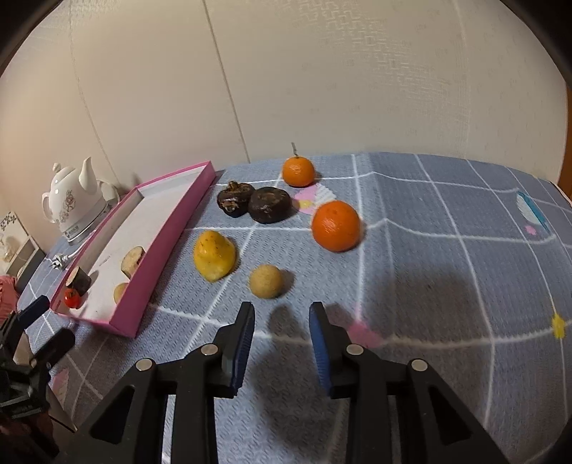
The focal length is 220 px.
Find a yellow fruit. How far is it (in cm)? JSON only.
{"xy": [213, 255], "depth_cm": 17.0}
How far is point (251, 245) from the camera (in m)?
0.20
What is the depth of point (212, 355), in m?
0.07
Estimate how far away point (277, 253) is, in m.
0.19
